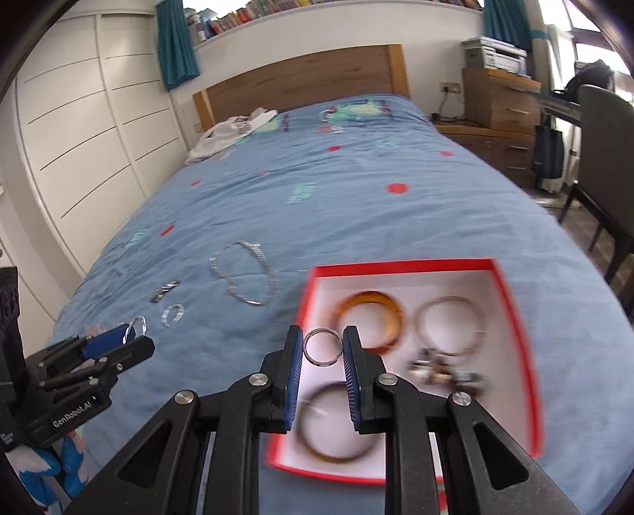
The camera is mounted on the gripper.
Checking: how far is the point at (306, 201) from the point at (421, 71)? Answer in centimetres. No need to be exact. around 163 cm
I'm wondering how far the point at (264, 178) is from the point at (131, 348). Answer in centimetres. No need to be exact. around 58 cm
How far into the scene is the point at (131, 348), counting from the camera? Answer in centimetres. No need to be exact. around 13 cm
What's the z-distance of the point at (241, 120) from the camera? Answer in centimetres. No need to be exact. around 125 cm
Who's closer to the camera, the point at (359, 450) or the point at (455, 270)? the point at (359, 450)
